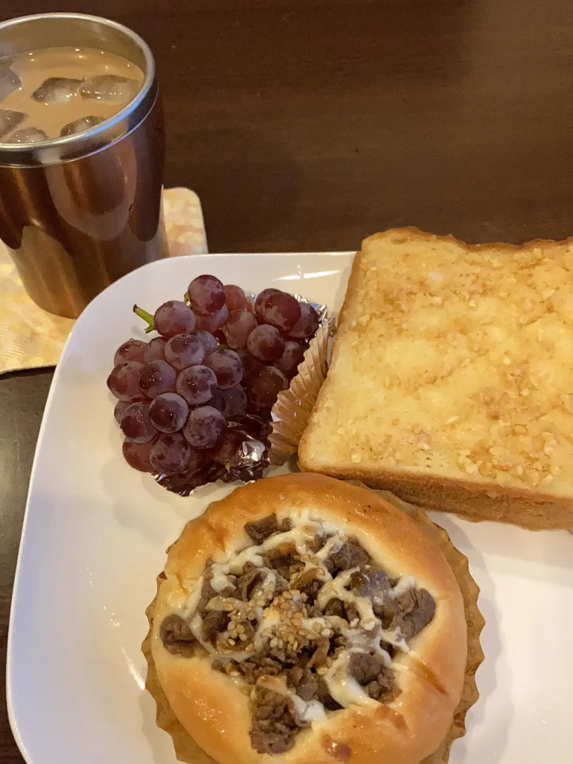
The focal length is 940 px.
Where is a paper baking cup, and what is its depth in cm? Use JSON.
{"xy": [299, 398], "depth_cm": 35.2}
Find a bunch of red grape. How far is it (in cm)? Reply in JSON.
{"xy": [207, 377], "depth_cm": 32.5}
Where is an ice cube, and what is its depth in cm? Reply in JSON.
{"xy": [109, 88], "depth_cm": 35.2}
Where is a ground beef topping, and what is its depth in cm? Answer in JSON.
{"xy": [300, 624], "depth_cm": 28.2}
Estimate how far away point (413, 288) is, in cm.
37.1
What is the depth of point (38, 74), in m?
0.36
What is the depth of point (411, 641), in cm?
29.0
